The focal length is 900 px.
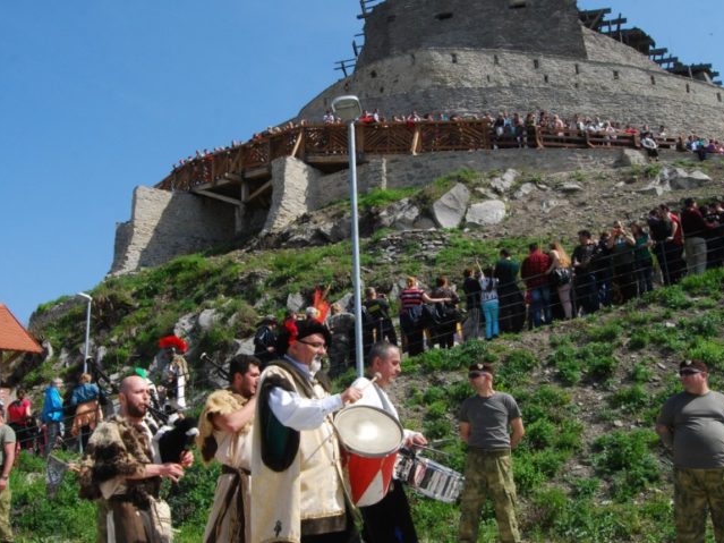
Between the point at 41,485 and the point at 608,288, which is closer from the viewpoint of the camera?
the point at 41,485

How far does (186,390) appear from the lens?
15.3m

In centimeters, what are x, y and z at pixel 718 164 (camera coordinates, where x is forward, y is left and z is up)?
(2505, -979, 292)

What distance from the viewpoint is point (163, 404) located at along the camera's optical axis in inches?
380

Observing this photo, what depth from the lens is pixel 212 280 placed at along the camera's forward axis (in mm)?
22967

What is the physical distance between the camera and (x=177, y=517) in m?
9.75

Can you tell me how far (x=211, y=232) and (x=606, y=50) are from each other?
24.4 metres

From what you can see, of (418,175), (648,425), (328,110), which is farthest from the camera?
(328,110)

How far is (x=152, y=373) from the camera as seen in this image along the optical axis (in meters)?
18.6

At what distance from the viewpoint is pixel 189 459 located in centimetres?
609

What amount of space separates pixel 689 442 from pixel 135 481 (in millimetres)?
4091

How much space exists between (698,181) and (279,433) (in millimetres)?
20820

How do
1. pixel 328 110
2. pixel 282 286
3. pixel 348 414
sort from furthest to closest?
pixel 328 110 → pixel 282 286 → pixel 348 414

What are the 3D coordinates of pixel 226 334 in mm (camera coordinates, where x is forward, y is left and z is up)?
(18482, 2804, -1308)

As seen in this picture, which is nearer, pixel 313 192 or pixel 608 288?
pixel 608 288

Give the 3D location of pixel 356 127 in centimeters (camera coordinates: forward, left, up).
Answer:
(2776, 18, 444)

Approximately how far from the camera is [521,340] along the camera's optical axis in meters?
13.2

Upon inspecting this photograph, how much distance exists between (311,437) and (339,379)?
8.48 meters

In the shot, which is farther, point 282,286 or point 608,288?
point 282,286

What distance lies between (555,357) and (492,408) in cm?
496

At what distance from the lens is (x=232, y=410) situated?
5411 millimetres

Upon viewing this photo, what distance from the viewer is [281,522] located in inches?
187

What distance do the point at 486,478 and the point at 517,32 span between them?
40073mm
